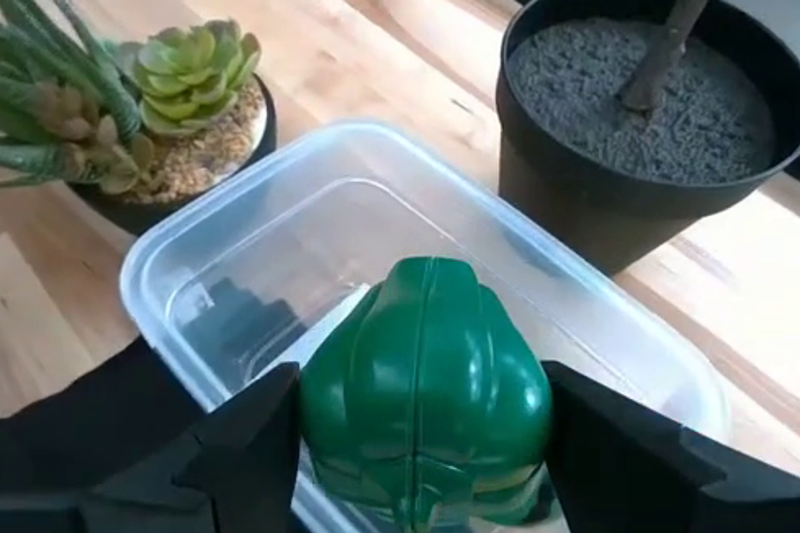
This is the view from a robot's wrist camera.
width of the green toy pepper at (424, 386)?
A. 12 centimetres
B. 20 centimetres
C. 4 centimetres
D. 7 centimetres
C
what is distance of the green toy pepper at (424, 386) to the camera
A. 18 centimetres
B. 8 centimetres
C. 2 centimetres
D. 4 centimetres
B
